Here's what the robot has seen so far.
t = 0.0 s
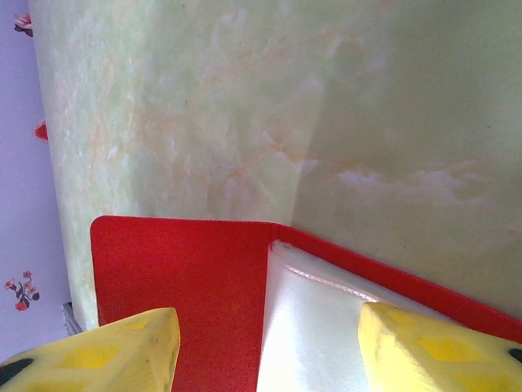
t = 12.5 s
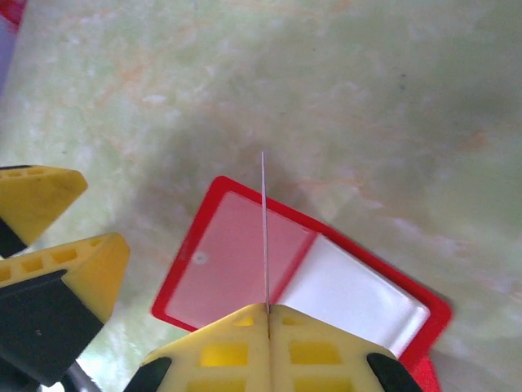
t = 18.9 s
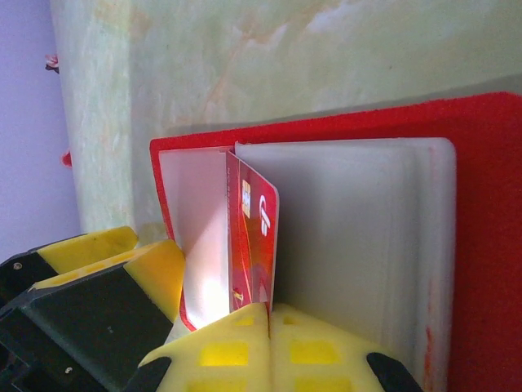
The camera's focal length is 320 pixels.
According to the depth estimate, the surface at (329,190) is 8.5 centimetres from the camera.
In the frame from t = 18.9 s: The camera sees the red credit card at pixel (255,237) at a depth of 10.7 centimetres.
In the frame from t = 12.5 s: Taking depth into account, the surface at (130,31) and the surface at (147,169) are 14.3 centimetres apart.
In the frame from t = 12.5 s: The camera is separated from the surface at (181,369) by 6.0 centimetres.
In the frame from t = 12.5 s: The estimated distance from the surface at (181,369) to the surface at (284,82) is 20.3 centimetres.
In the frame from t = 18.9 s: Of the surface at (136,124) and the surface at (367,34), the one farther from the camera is the surface at (136,124).
